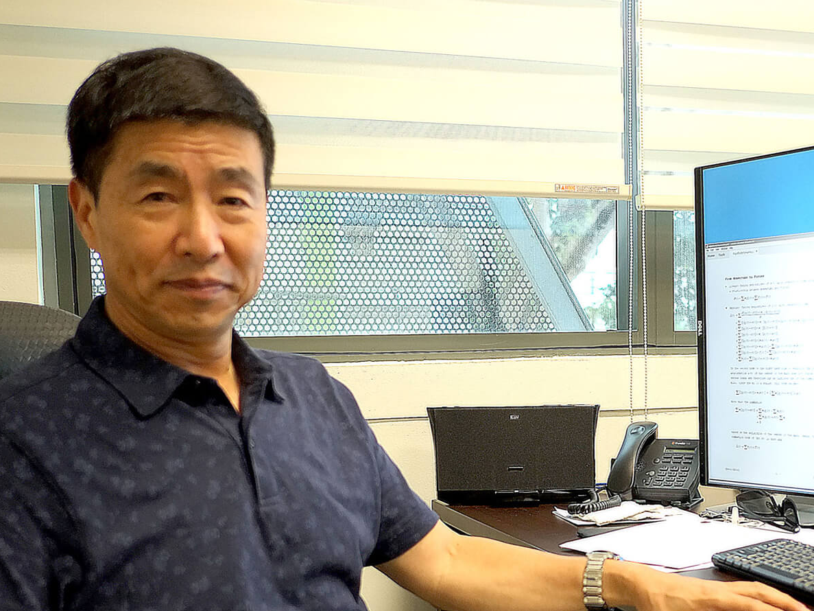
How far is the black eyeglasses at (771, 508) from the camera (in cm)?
157.0
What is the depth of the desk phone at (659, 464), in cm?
181.9
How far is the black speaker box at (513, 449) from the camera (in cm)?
182.4
